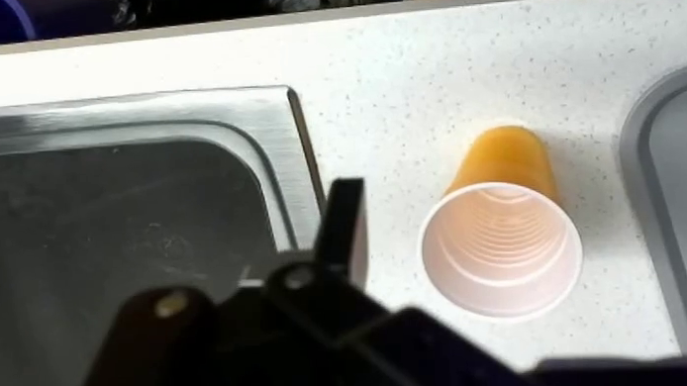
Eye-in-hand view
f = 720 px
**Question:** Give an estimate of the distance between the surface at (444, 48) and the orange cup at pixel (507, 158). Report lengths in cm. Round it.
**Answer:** Estimated: 9 cm.

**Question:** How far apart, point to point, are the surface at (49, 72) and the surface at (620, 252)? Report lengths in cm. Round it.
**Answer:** Looks like 44 cm.

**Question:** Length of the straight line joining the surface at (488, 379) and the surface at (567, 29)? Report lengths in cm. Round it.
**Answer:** Around 41 cm.

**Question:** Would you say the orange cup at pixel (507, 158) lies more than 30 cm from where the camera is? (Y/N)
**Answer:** Y

